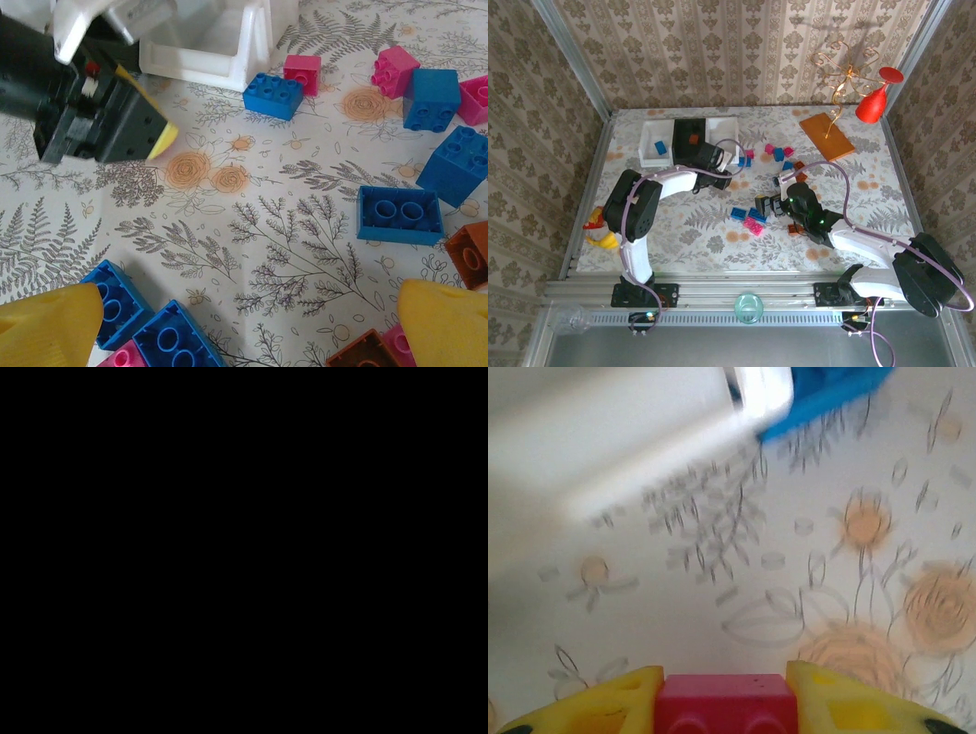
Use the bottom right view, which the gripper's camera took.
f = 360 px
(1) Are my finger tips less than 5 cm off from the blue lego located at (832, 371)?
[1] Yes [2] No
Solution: [2]
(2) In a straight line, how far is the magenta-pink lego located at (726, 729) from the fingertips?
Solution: 2.1 cm
